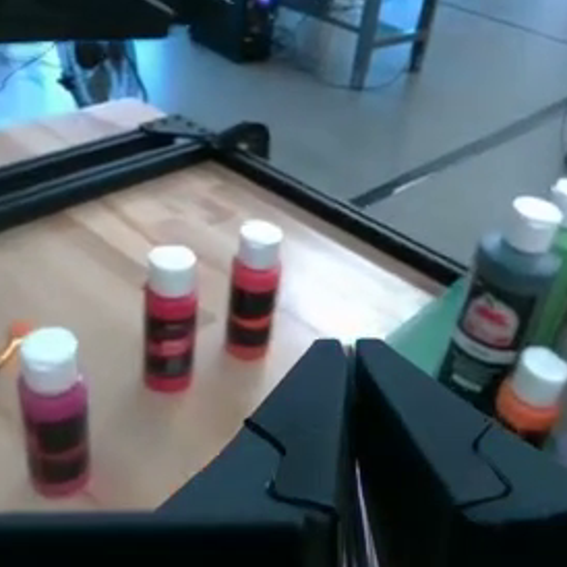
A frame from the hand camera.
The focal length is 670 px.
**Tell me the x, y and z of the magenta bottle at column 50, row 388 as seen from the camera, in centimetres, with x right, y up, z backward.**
(-12.2, -6.4, -32.9)

